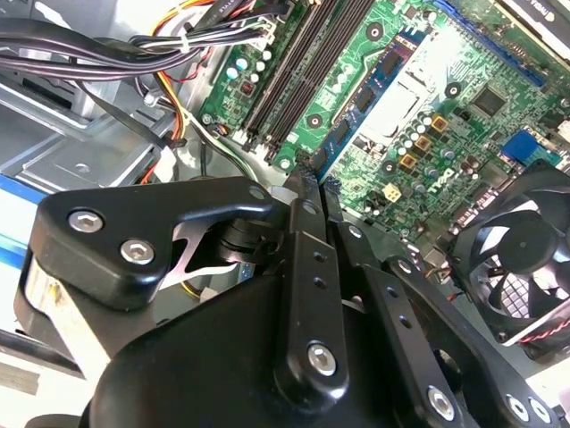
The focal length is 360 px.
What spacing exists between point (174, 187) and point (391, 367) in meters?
0.070

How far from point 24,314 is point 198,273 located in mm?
43

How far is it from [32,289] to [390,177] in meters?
0.272

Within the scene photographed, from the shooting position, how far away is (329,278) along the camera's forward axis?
87mm

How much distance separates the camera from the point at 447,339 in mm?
98

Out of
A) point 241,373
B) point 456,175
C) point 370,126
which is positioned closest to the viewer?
point 241,373

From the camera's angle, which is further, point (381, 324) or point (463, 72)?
point (463, 72)

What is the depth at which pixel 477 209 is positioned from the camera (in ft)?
1.018

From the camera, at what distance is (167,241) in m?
0.079

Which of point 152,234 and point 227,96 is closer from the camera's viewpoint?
point 152,234

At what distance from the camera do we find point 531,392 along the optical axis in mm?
84

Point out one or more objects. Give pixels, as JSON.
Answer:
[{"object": "memory stick", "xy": [361, 98]}]

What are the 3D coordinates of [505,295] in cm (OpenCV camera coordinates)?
(13.8, 5.1, 22.2)

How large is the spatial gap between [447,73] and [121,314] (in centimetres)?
26.9

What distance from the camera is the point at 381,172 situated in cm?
30.0

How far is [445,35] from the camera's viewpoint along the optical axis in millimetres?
243

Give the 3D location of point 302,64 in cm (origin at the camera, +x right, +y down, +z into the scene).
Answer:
(1.2, -10.6, 25.2)

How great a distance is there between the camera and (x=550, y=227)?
210mm
